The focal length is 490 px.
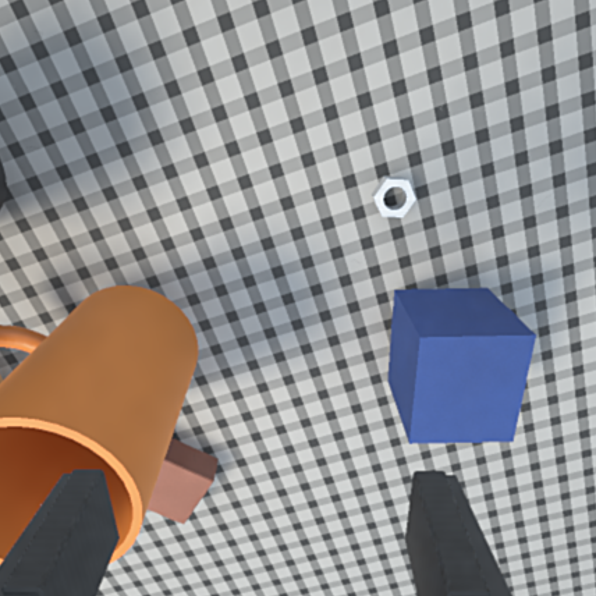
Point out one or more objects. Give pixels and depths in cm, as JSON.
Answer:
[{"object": "nut", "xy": [404, 202], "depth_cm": 22.2}, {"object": "block", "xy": [457, 365], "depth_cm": 20.0}, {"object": "mug", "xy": [66, 389], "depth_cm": 15.6}]

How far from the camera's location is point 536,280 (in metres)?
0.244

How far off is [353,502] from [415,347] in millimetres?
142

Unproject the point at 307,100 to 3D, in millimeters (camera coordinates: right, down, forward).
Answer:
(4, -82, 212)

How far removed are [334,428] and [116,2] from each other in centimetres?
22.4

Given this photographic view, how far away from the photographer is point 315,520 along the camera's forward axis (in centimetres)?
30.2

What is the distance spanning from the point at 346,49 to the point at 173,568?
31.9 centimetres

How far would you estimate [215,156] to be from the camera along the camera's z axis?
0.721 feet

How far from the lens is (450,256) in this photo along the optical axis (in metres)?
0.239

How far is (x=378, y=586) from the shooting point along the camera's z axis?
12.82 inches

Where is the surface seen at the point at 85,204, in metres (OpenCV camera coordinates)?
(-0.097, -0.043, 0.226)

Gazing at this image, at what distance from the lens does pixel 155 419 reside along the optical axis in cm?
17.7

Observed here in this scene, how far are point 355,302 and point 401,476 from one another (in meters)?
0.118

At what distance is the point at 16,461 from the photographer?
0.622ft

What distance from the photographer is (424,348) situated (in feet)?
0.647
